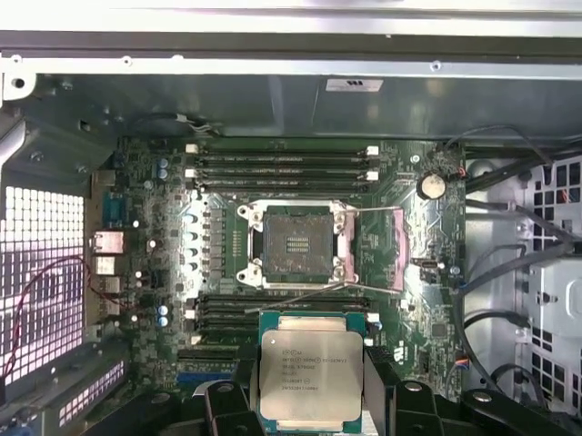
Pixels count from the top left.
The surface at column 75, row 322 closer than 0.6 meters to the lens? True or false?

True.

Which is farther out, the cpu at pixel column 311, row 374 or the open socket at pixel column 298, row 243?

The open socket.

what is distance between the cpu at pixel column 311, row 374 and the open socket at pixel column 298, row 243
Answer in m.

Approx. 0.166 meters.

Looking at this photo, what's the depth of the surface at column 449, row 345 (m)?

Approx. 0.308 meters.

Let me know the depth of the green motherboard at pixel column 427, row 291. Answer in m.

Approx. 0.308 meters.

What depth would a depth sensor at the camera report for the surface at column 423, row 290 (m)?

Approx. 0.308 meters.

At what distance from the camera does the surface at column 165, row 121 appear (m)?

Approx. 0.270 meters.

The surface at column 165, row 121 is how far from the green motherboard at pixel column 427, row 291 (m)?

Approx. 0.255 meters.

